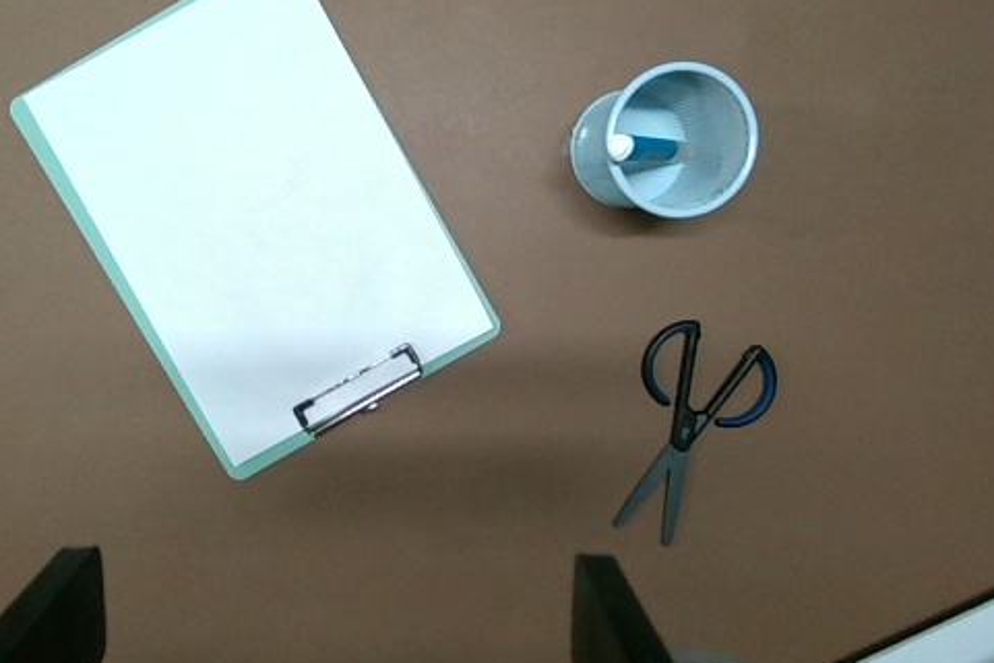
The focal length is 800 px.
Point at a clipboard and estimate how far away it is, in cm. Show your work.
Position in the image: (220, 153)
Opposite edges: (145, 24), (373, 408)
Apparent size = √((373 − 145)² + (408 − 24)²) = 447 px
True size ≈ 30.8 cm
Distance from the camera = focal length × true size ÷ apparent size = 800 × 30.8 ÷ 447 = 55.1 cm
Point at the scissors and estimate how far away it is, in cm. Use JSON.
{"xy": [689, 422], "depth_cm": 56.8}
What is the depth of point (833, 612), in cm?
58.4
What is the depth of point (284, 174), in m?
0.56
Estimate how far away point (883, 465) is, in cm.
57.6
